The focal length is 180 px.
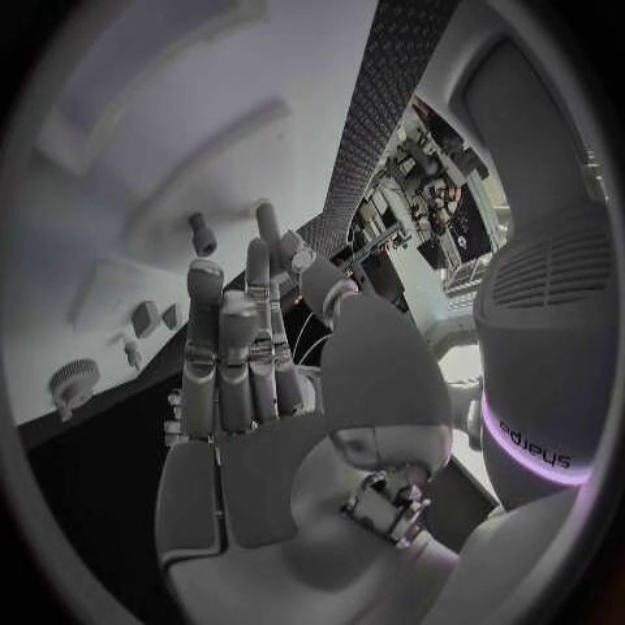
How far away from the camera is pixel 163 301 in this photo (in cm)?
12.7

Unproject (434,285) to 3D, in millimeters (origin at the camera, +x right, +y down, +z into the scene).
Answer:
(2801, -471, 3283)

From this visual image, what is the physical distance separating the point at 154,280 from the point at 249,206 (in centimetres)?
8.6

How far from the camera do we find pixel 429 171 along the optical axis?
1.50 metres

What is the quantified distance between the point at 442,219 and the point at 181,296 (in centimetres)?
269.0

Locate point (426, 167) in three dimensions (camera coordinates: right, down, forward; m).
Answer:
(1.366, -1.340, 1.485)

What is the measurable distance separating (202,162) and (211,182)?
13 mm

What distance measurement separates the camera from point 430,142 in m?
1.41

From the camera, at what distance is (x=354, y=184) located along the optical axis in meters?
0.22

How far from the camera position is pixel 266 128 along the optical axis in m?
0.07

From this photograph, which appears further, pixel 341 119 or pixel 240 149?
pixel 341 119

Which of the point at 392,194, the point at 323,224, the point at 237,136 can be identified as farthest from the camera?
the point at 392,194

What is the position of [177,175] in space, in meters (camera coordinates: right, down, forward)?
(-0.062, -0.052, 0.060)

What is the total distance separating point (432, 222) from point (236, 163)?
278.8 cm

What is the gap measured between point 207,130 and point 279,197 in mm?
86

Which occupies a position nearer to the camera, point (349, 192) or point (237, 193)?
point (237, 193)

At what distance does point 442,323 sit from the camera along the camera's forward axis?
3.25 m

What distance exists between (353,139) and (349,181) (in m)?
0.08

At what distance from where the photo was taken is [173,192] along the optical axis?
0.212 ft

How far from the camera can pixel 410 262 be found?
3.24m

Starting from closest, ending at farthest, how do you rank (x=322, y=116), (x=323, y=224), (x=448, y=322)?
(x=322, y=116), (x=323, y=224), (x=448, y=322)

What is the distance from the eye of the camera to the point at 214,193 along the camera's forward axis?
0.08m

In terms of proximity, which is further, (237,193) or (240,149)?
(237,193)
